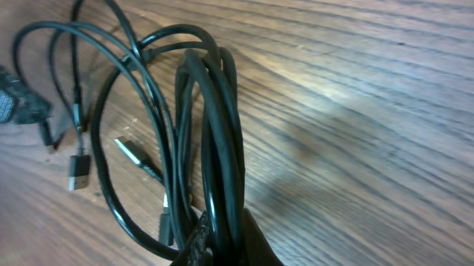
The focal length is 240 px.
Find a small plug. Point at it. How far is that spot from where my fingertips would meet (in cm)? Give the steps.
Where the fingertips would meet: at (234, 219), depth ≈ 9.5 cm
Small plug: at (79, 170), depth ≈ 21.3 cm
Forward = object depth - fingertip depth = 21.3 - 9.5 = 11.8 cm
Right of the fingertips ≈ -13.9 cm
Down from the fingertips ≈ 0.0 cm
Straight-line distance = √(forward² + right² + down²) = √(11.8² + (-13.9)² + 0.0²) = 18.2 cm
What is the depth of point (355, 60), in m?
0.134
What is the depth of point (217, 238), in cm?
6.9
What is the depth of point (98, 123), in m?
0.209
